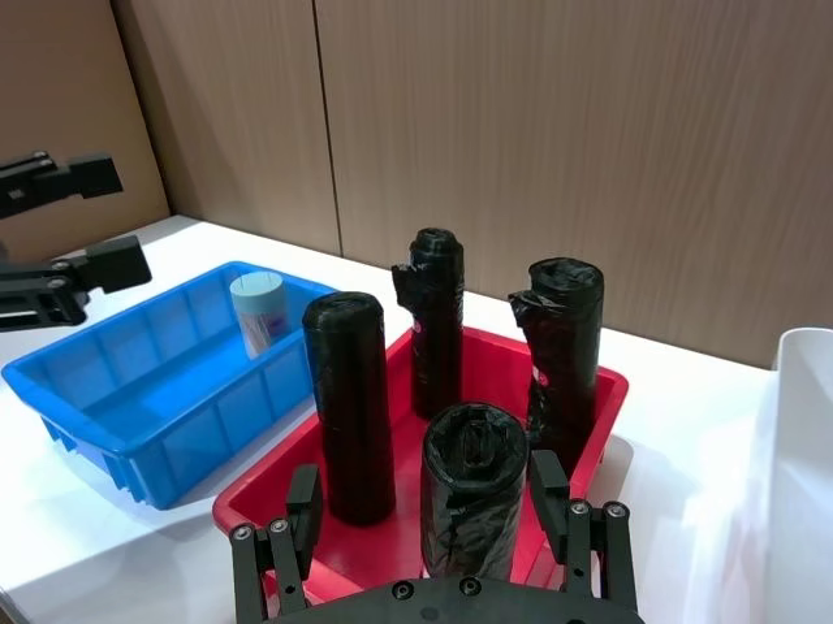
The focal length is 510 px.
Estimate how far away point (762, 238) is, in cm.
44.9
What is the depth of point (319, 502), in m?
0.15
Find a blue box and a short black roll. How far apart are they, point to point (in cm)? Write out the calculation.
Blue box: at (119, 391), depth: about 47.7 cm
Short black roll: at (475, 488), depth: about 17.7 cm
Difference in the image plane: about 29.8 cm
Depth difference = 47.7 - 17.7 = 30.0 cm
Straight-line distance = sqrt(difference in the image plane^2 + depth difference^2) = sqrt(29.8^2 + 30.0^2) = 42.3 cm
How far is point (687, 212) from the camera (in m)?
0.47
